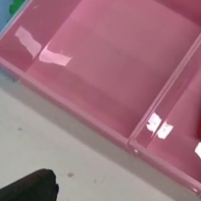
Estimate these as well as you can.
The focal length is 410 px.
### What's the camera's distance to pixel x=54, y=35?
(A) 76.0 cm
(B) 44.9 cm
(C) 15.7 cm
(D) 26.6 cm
(B)

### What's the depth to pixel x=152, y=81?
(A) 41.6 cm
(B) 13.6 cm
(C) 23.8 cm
(A)

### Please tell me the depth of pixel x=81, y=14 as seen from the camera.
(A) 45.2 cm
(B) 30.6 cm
(A)

